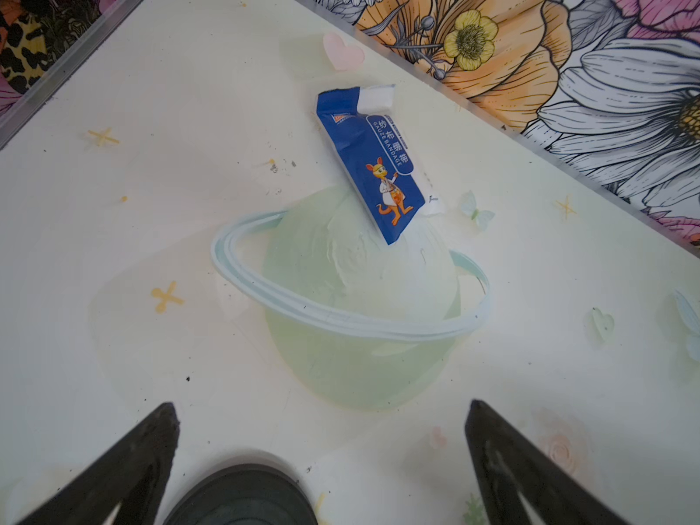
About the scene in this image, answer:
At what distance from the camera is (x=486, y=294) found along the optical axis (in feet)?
1.083

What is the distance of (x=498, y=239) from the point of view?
1.164 ft

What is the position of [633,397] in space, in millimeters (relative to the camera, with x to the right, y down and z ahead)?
(317, 142, 365)

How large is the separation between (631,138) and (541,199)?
0.442 ft

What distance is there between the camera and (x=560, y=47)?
336 millimetres

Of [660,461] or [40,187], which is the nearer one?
[40,187]

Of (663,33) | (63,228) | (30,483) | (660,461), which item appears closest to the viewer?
(30,483)

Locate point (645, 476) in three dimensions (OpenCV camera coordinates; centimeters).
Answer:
(30.6, 20.9, 34.1)

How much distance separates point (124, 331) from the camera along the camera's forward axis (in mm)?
204

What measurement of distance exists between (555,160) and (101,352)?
22.54 inches

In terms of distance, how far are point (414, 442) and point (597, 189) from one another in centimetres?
44.4

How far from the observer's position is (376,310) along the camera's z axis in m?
0.279

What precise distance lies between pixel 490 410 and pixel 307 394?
178mm

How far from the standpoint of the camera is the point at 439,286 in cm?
31.0

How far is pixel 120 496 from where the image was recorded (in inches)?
2.66

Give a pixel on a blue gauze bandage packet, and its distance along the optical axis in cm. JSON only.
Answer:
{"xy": [374, 169], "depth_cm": 27.6}

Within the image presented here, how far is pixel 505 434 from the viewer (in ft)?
0.267

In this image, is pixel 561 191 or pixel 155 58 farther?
pixel 561 191
